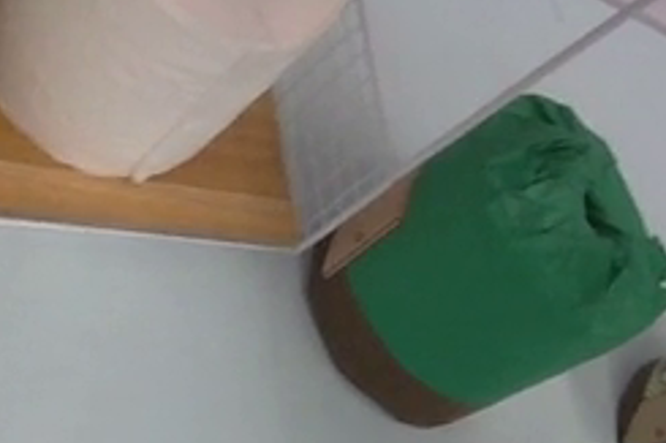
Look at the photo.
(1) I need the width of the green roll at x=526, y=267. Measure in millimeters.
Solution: My estimate is 100 millimeters.
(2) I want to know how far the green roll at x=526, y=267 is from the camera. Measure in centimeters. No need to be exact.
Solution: That's 40 centimeters.
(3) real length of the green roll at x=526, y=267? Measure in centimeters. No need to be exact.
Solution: 15 centimeters or so.
